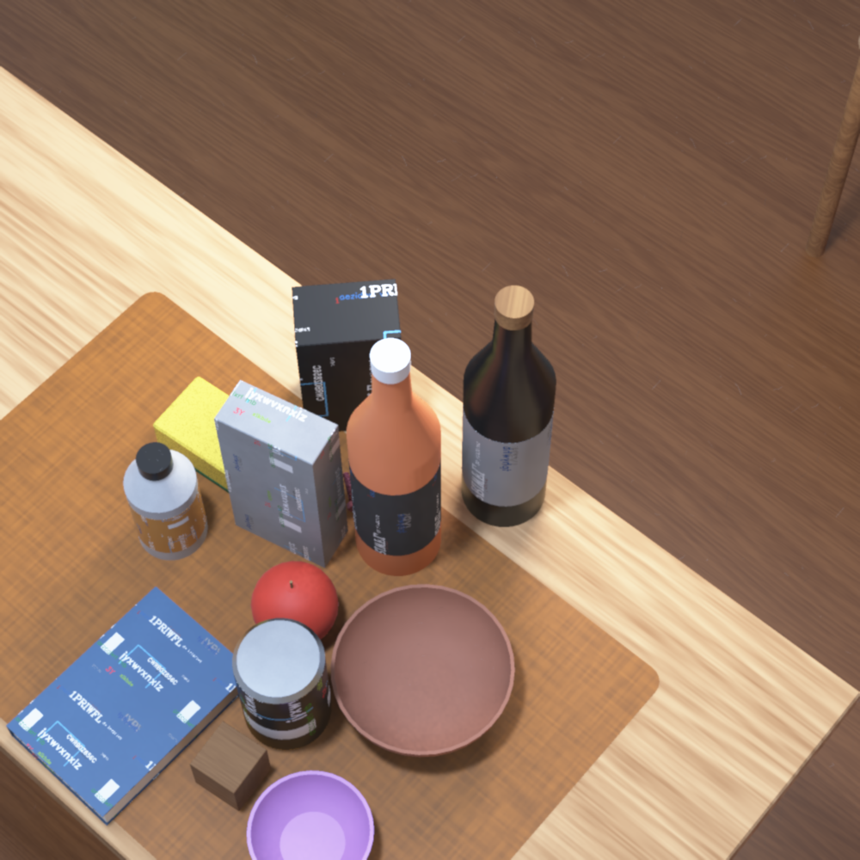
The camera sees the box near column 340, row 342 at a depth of 1.60 m.
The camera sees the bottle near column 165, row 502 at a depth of 1.58 m.
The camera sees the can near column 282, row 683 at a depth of 1.49 m.
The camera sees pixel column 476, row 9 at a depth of 3.02 m.
